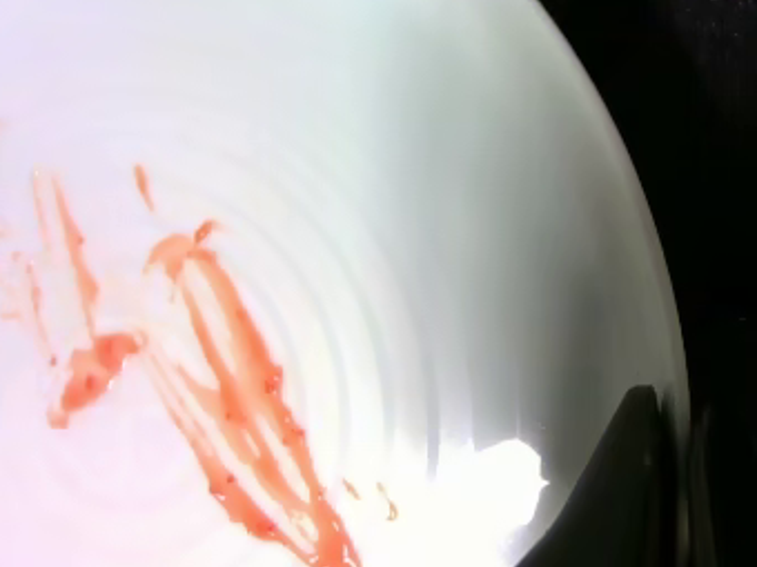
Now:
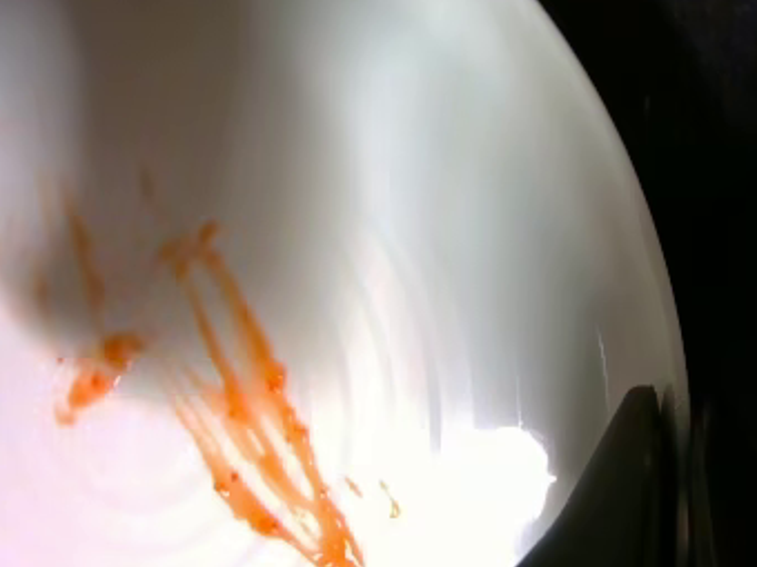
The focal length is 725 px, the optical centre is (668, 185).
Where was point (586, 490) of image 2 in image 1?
on the gripper
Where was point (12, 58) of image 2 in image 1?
out of view
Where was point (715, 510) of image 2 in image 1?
on the gripper
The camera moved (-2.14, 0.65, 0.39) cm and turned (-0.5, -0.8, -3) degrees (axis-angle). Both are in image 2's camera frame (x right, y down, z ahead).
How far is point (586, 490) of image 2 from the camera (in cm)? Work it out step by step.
Same point in image 1: it moves with the camera, so can't triangulate
Depth ≈ 6.7 cm
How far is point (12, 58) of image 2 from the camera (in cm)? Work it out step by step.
Same point in image 1: out of view, so can't triangulate
Depth ≈ 11.5 cm
